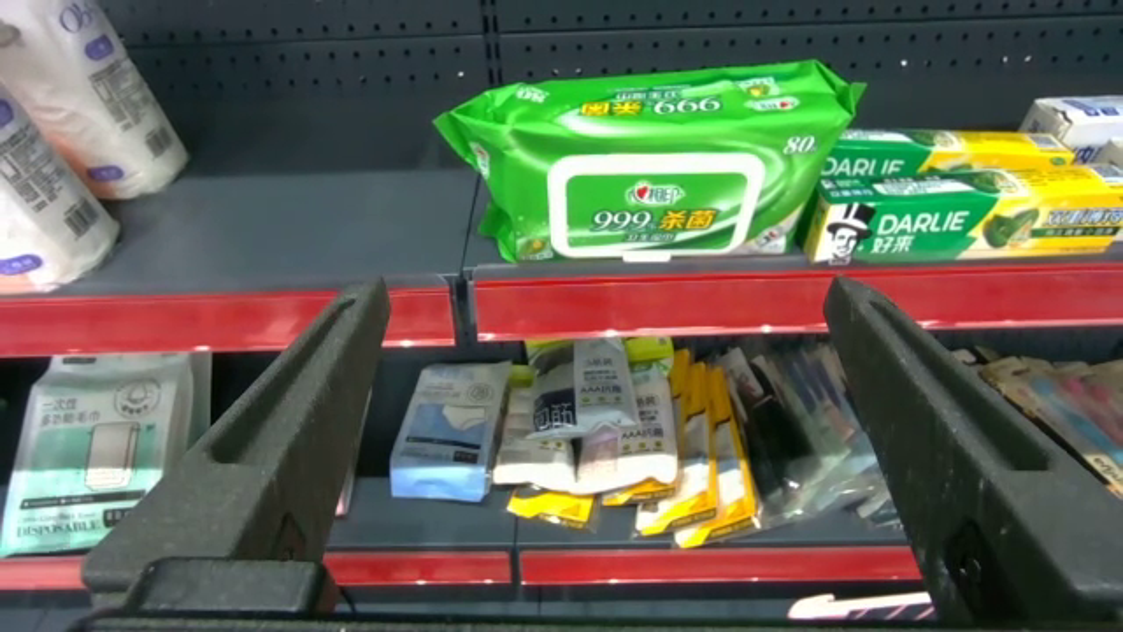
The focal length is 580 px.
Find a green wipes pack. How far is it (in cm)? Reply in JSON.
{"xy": [644, 167], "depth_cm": 31.7}
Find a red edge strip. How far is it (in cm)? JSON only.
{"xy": [829, 564], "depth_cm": 76.1}
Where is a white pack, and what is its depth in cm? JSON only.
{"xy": [72, 78], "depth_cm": 39.7}
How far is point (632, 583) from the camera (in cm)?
78.9
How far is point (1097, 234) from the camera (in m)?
0.390
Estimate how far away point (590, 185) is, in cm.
32.3
